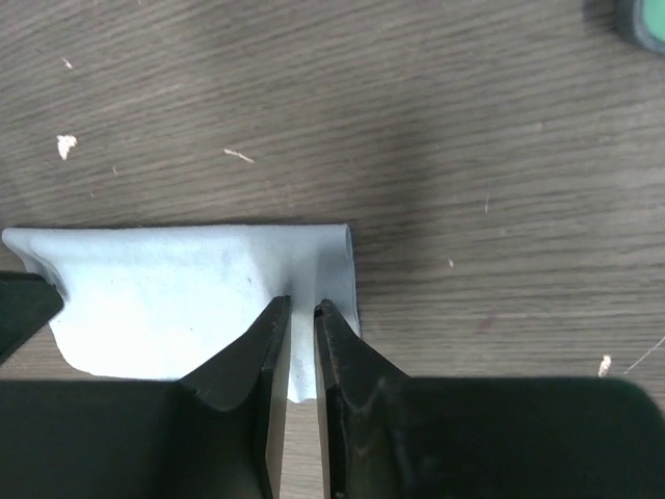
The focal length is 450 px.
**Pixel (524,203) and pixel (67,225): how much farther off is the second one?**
4.4 cm

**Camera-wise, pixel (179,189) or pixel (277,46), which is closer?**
pixel (277,46)

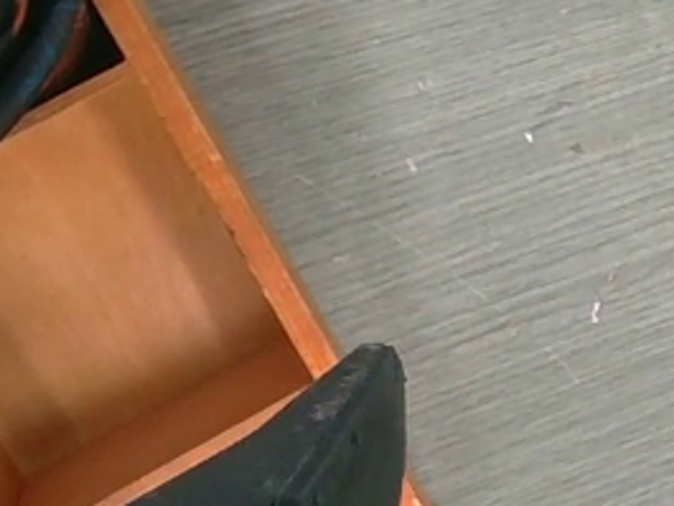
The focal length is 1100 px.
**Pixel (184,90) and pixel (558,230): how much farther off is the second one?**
6.7 cm

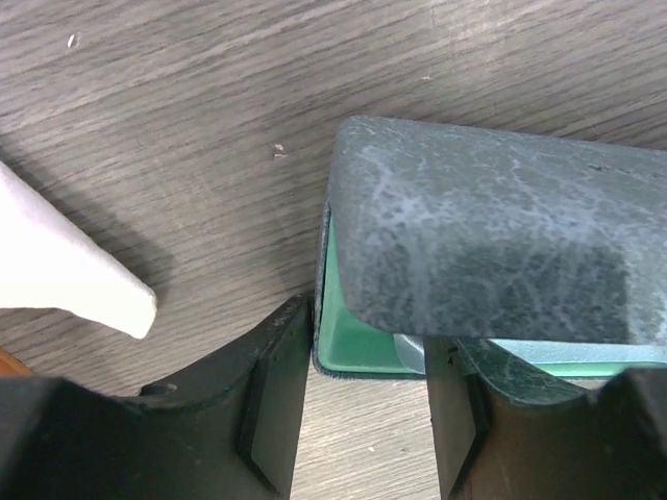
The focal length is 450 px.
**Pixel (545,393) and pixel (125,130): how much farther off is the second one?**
5.5 cm

